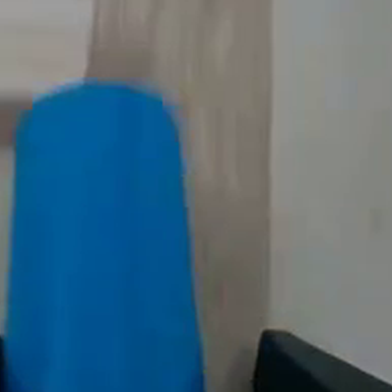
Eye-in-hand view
Determine whether the blue block near 106,268 or pixel 366,169 is closer to the camera. -> The blue block near 106,268.
Need depth of pixel 68,340 from the camera. [cm] -> About 8.9 centimeters.
distance from camera to pixel 303,303 (cm)? -> About 11.9 centimeters.
Please estimate how far pixel 17,102 lies from the blue block near 106,268. [cm] -> About 4.6 centimeters.
